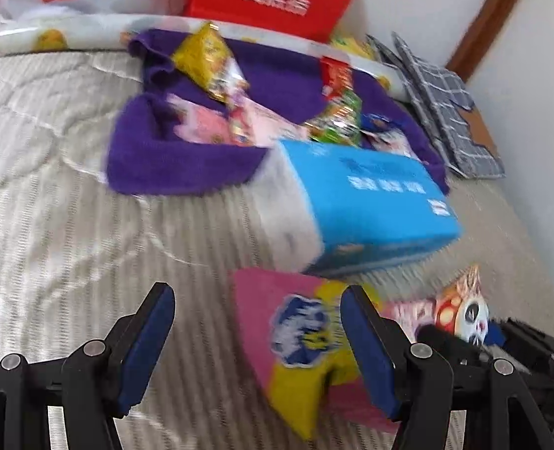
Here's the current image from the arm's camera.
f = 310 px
is the purple towel @ (172,160) nearer to camera compared to the spot at (43,81)
Answer yes or no.
yes

Measure how far the spot at (125,365) and the purple towel @ (172,160) are from each other. Roughly is fine.
The actual distance between the spot at (125,365) and the purple towel @ (172,160) is close to 15 centimetres.

Tell me the distance from the viewpoint to the spot at (125,365). Roughly is fine.
Along the camera's viewing axis, the spot at (125,365) is 7 centimetres out.

What depth would a depth sensor at the camera report for the spot at (296,438)? Roughly is fine.
The camera's distance to the spot at (296,438) comes out to 14 centimetres.

Depth ordering question: the spot at (183,256) in front of the spot at (490,152) relative to the camera? Answer yes or no.
yes

